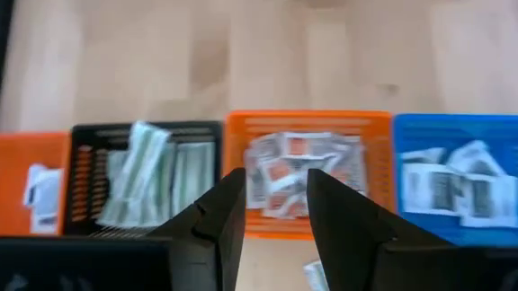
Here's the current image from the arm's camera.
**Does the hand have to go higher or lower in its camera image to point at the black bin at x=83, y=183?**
down

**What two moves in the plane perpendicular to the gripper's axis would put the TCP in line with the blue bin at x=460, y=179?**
right: 0.197 m / down: 0.083 m

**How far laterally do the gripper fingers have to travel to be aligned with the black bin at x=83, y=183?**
left: 0.173 m

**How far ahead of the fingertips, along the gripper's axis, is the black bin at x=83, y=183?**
about 0.154 m

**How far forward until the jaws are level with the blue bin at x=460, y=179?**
about 0.153 m

